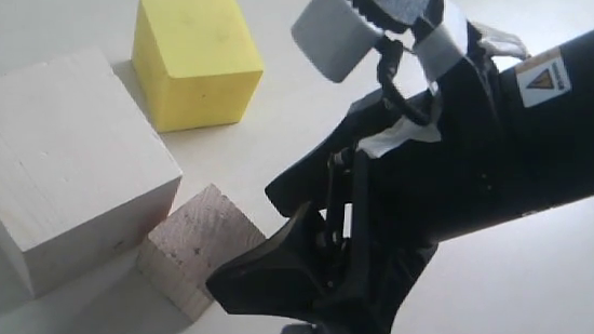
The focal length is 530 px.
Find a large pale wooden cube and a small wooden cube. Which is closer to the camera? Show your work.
Large pale wooden cube: at (73, 176), depth ≈ 23.9 cm
Small wooden cube: at (208, 230), depth ≈ 28.4 cm
Compare the depths: 23.9 < 28.4
Closer: large pale wooden cube
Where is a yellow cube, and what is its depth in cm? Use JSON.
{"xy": [197, 57], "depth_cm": 31.4}
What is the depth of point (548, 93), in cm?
17.7
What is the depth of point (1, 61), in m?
0.331
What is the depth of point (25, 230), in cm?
22.4
